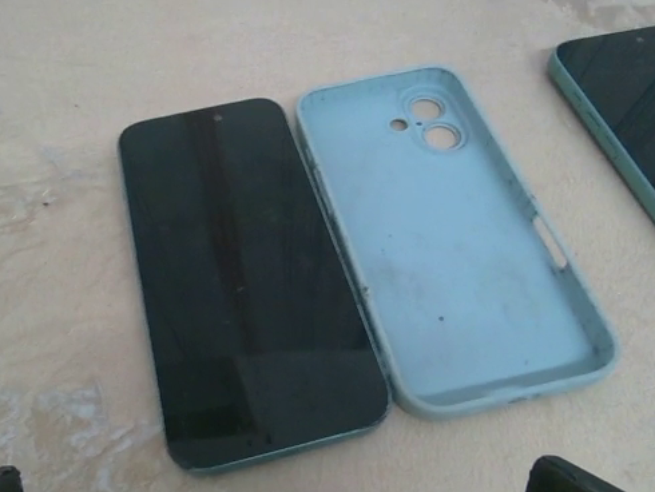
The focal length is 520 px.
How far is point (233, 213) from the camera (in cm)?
19.5
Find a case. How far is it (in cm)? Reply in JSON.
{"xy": [484, 317], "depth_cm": 17.6}
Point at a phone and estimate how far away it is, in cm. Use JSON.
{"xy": [268, 369], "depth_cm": 16.5}
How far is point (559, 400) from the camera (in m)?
0.17
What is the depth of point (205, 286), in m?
0.18
